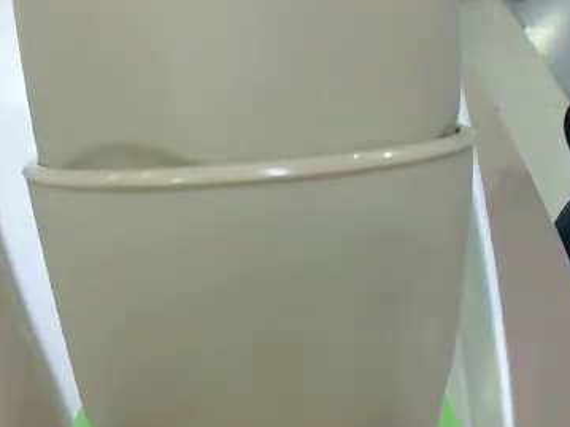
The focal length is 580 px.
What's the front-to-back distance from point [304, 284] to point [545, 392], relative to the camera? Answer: 36.7 cm.
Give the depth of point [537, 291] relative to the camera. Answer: 46.9 cm.
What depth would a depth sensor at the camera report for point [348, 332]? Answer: 6.6 cm.
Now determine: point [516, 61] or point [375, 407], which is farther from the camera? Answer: Point [516, 61].
